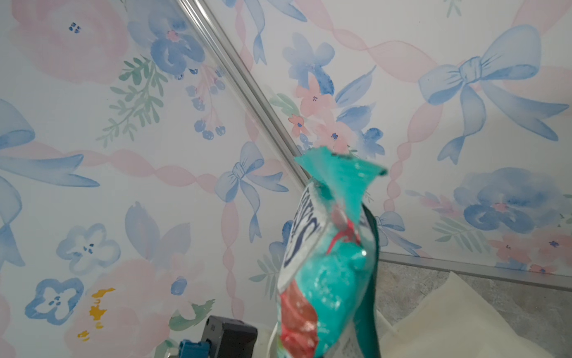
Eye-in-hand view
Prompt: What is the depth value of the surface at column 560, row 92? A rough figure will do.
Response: 12 in

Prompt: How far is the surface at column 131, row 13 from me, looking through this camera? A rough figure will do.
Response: 21 in

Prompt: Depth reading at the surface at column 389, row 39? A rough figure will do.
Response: 16 in

